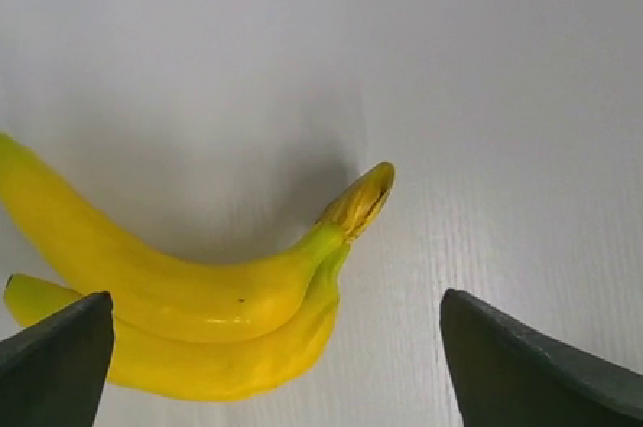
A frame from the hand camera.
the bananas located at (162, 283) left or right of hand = Left
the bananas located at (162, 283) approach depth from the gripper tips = 53mm
